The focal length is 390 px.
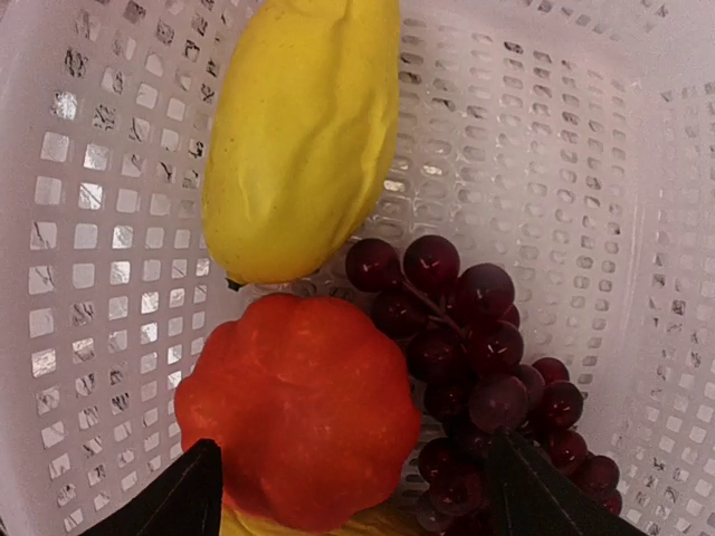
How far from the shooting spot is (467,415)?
0.416 ft

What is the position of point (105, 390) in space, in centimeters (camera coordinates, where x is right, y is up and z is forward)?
(-7.5, -3.9, 9.9)

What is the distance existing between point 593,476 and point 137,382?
173 millimetres

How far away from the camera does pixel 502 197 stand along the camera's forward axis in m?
0.16

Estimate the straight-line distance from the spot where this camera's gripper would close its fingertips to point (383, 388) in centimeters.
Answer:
2.2

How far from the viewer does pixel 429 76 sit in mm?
152

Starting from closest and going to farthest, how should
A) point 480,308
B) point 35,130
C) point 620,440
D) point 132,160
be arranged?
point 35,130, point 132,160, point 480,308, point 620,440

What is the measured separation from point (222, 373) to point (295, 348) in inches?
0.87

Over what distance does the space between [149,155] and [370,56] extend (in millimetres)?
73

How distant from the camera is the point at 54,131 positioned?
0.220ft

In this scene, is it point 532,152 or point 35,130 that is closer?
point 35,130

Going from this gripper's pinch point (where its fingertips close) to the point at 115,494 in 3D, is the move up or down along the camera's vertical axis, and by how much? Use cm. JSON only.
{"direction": "down", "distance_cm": 2.8}

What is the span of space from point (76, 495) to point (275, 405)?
0.242 feet

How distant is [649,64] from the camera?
13.2 centimetres

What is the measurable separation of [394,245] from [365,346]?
61mm

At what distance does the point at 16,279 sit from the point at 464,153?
0.16 m

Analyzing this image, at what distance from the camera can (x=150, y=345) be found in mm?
121

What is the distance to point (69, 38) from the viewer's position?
62 millimetres

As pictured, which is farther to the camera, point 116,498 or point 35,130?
point 116,498

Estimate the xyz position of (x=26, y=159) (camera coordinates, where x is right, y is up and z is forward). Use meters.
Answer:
(-0.070, 0.023, 0.061)

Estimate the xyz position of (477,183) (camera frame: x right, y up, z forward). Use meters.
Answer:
(0.055, 0.035, 0.156)

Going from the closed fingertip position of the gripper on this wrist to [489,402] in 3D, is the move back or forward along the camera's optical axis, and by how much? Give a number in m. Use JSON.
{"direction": "forward", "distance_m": 0.019}

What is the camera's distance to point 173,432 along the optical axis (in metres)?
0.14

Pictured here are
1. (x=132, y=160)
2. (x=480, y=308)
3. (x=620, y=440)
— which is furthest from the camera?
(x=620, y=440)

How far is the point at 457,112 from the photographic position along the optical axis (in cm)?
15.3

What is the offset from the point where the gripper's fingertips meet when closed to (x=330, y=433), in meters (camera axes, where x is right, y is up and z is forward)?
(-0.006, 0.007, 0.001)

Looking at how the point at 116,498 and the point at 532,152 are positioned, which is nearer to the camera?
the point at 116,498
